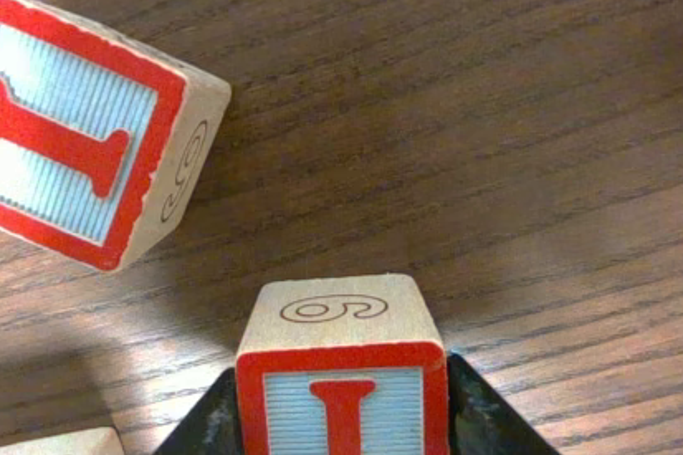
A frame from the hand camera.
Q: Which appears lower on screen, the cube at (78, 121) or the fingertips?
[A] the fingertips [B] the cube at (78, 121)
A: A
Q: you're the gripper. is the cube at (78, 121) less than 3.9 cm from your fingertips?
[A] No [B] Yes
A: A
